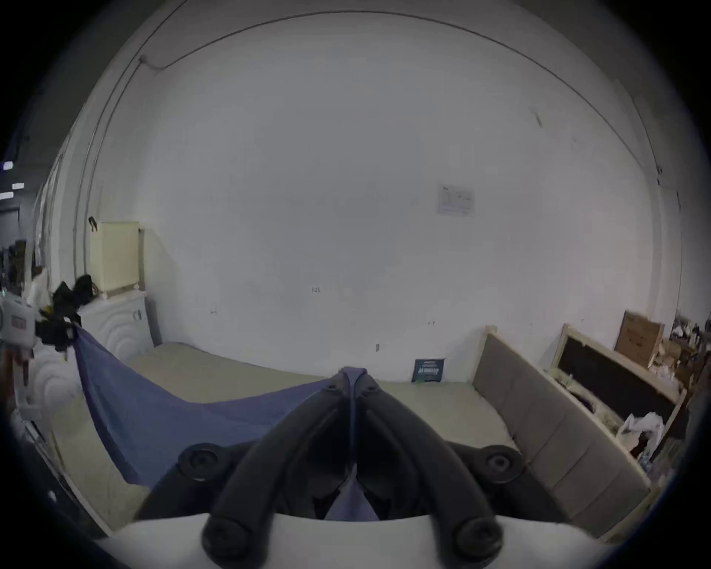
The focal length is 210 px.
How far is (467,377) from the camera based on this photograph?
3.516 ft

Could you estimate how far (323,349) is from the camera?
108.1 centimetres

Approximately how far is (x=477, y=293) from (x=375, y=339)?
1.987 feet

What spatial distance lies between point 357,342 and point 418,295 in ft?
1.306

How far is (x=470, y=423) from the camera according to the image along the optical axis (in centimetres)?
67.8

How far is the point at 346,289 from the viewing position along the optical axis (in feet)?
3.374

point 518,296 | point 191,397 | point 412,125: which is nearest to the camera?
point 191,397

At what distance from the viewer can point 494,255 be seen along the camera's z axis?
3.224 feet

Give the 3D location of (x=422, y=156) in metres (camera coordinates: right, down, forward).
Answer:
(0.337, -0.651, 0.902)

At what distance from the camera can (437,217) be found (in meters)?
0.958

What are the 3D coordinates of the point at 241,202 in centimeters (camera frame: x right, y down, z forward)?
(-60.7, -44.0, 95.6)

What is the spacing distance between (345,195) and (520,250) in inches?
40.60

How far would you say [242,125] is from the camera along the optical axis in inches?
34.19

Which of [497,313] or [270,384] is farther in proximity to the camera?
[497,313]

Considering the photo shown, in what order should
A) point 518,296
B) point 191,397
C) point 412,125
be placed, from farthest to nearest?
point 518,296, point 412,125, point 191,397

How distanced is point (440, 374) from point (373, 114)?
4.851 feet

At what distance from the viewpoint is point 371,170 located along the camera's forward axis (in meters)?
0.924

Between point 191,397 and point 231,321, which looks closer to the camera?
point 191,397

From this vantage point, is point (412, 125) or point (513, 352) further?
point (412, 125)

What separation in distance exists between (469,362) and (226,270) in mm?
1496

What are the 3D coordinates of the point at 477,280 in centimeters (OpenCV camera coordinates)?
(65.5, -2.2, 100.8)

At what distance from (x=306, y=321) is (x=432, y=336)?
670 mm

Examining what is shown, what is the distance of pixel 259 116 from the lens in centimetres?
86.1
